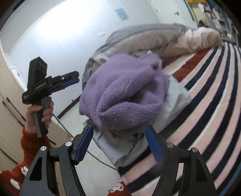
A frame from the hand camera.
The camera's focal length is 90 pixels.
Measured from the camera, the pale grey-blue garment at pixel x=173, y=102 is 20 centimetres away.
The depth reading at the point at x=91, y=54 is 201 centimetres.
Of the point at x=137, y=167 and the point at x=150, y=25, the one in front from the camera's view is the point at x=137, y=167.
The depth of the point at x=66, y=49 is 172 centimetres.
